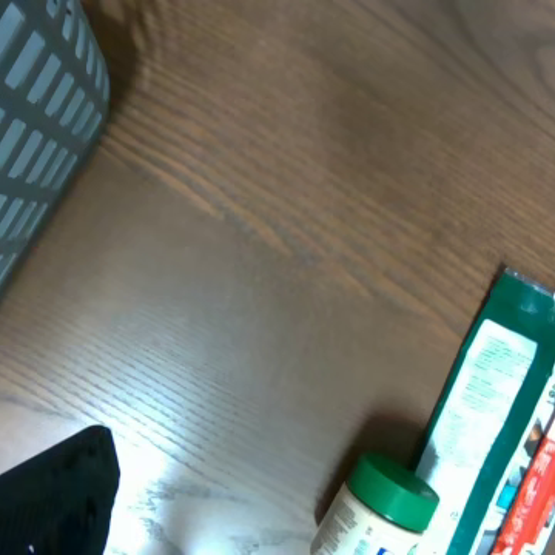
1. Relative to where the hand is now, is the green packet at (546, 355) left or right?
right
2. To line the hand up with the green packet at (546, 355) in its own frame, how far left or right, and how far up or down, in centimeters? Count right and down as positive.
[17.3, 16.5]
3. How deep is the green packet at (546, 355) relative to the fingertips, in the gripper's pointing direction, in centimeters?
27.1
